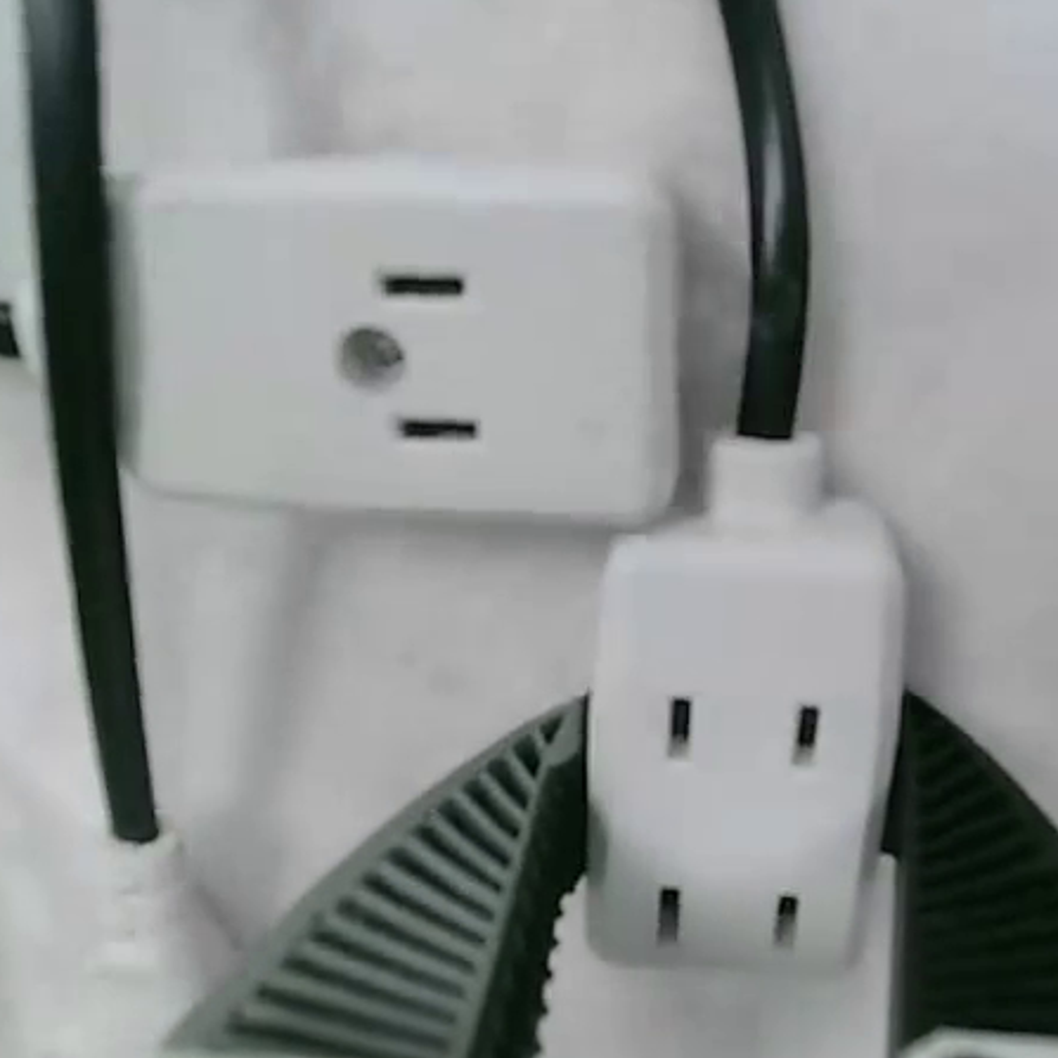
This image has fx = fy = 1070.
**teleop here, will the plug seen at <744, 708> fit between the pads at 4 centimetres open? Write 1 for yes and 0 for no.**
1

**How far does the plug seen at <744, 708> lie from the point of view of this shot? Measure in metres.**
0.102

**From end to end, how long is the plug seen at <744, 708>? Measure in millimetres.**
53

